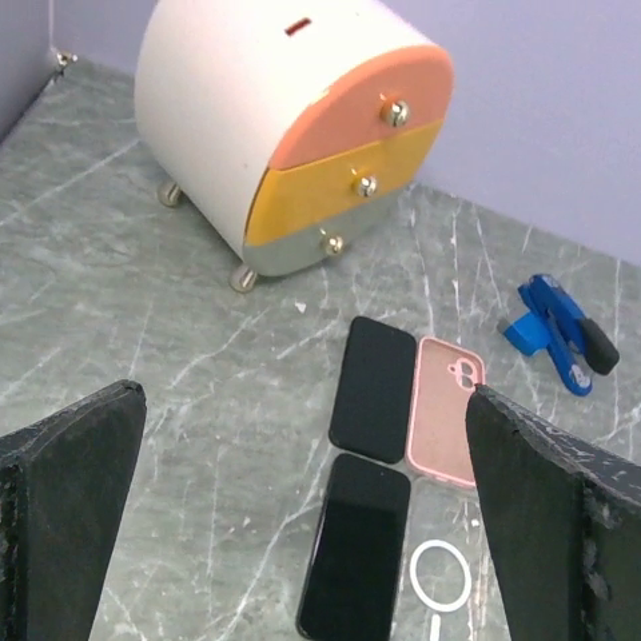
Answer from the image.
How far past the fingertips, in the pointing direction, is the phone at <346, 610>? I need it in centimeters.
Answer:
Approximately 2.3 cm.
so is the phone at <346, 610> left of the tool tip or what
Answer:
No
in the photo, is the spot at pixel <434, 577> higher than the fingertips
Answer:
No.
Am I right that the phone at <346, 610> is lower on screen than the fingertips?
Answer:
Yes.
